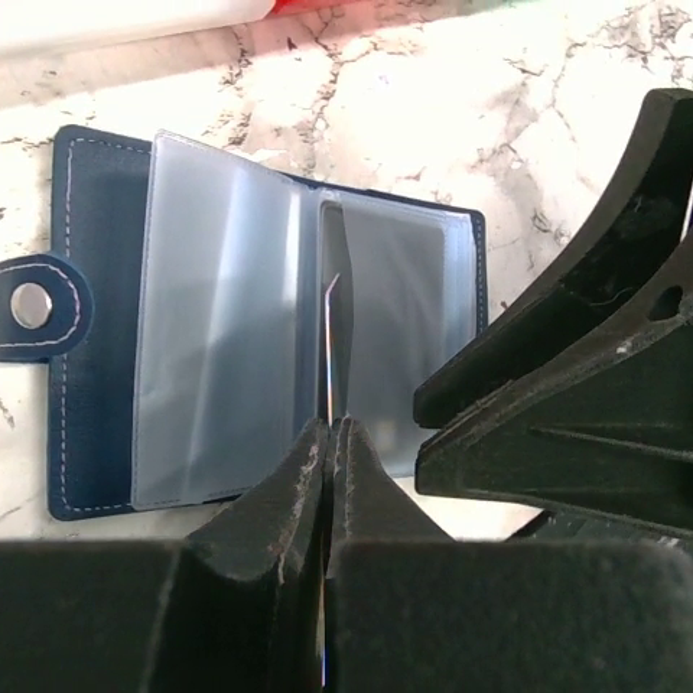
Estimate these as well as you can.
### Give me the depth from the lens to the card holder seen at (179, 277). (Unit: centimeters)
~16.8 centimeters.

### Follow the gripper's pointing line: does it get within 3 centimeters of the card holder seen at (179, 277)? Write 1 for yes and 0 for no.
0

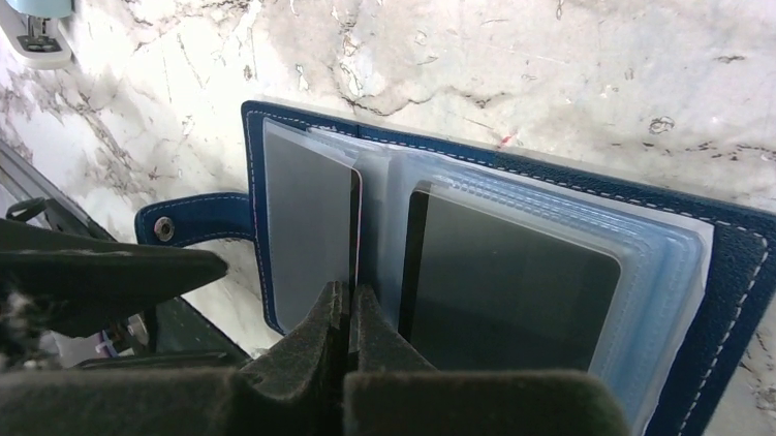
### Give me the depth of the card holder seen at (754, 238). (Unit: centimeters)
~8.1 centimeters.

